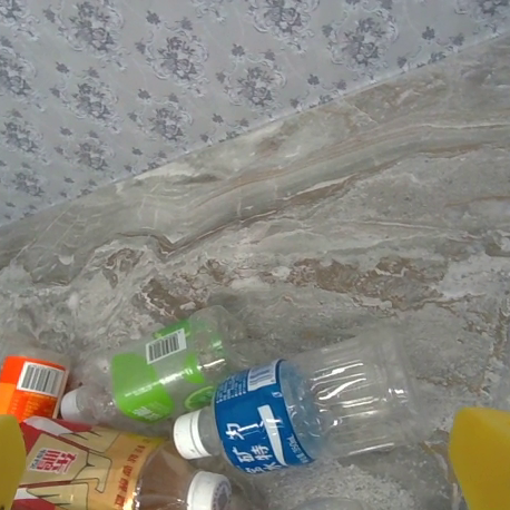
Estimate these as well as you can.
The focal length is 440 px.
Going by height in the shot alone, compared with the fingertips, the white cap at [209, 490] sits lower.
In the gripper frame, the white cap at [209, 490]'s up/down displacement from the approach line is 0.163 m down.
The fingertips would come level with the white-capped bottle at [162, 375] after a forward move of 0.177 m.
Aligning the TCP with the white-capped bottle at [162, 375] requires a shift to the left.
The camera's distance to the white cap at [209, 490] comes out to 0.263 m.
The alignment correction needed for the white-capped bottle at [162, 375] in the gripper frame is 0.050 m left and 0.128 m down.
